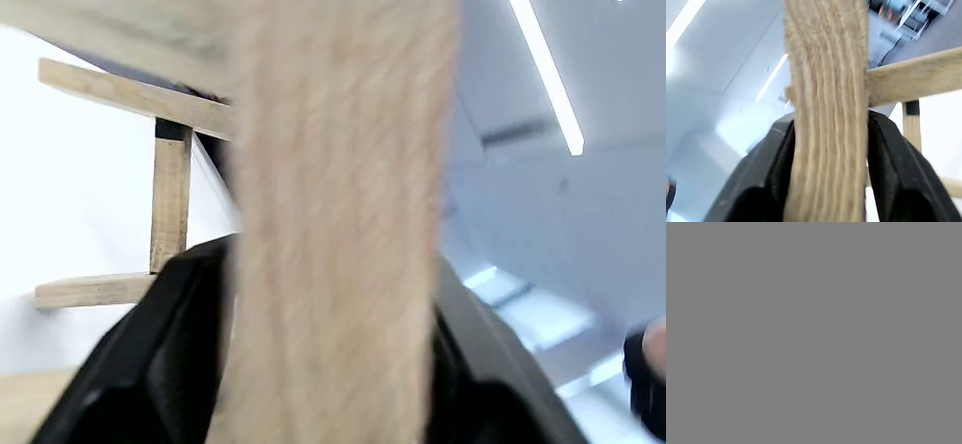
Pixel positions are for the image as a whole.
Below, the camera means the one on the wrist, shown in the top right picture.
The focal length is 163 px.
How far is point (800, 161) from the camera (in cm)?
6.5
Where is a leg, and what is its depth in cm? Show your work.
Location: (934, 72)
Edges: (936, 53), (944, 92)
Size in the image = √((944 - 936)² + (92 - 53)²) = 40 px
True size ≈ 2.2 cm
Distance = focal length · true size / size in the image = 163 · 2.2 / 40 = 9.0 cm
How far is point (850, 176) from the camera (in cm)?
6.3
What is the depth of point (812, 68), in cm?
7.4
